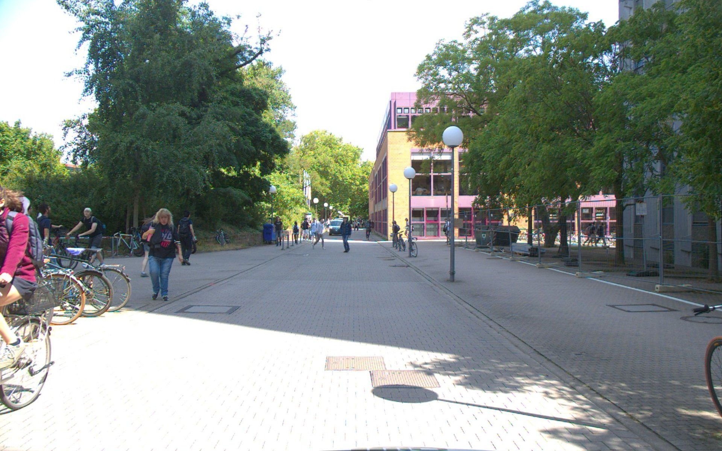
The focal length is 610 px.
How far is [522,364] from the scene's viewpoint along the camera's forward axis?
267 inches

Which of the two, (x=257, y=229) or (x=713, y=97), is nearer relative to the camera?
(x=713, y=97)

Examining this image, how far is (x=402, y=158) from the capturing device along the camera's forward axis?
53.0m

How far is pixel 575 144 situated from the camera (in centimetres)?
1763

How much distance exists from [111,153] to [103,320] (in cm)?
1679

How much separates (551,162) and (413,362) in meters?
14.2

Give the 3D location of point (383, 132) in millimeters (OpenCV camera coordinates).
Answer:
(1786, -8959, 64062)

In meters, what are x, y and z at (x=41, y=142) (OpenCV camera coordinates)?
(-19.08, -4.43, 35.64)

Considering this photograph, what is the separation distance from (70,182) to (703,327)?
26.3 m

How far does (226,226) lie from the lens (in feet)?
125

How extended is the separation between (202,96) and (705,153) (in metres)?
27.2

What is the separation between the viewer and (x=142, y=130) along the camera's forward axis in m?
23.8

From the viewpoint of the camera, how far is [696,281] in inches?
601

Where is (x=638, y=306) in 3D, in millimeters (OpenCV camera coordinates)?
(4878, 1444, 10908)

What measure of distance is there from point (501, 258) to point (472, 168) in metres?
7.79

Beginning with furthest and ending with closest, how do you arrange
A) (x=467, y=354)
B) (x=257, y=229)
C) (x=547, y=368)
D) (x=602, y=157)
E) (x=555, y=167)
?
(x=257, y=229)
(x=555, y=167)
(x=602, y=157)
(x=467, y=354)
(x=547, y=368)

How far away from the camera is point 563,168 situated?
2018cm

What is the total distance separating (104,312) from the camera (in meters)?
9.43

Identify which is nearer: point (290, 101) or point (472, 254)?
point (472, 254)

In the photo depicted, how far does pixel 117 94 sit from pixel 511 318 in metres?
21.5

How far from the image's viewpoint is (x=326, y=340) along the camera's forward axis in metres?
7.96

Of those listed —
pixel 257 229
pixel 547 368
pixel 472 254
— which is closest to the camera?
pixel 547 368

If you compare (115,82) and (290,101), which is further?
(290,101)
